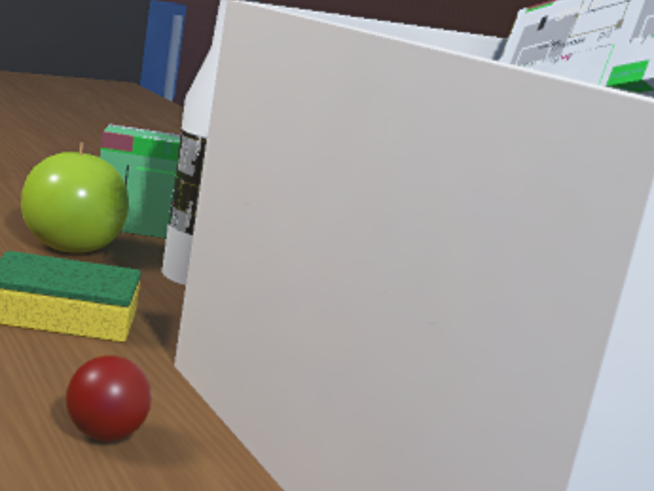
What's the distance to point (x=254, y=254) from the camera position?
48.7 cm

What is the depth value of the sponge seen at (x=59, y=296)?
57.8 cm

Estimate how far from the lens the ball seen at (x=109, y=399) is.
45.0 cm

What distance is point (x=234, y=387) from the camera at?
50.6 cm

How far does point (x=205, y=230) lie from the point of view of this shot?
53.7 cm

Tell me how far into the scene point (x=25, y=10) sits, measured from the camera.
158.8 cm

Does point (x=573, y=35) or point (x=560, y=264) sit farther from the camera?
point (x=573, y=35)

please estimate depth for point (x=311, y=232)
44.0 cm

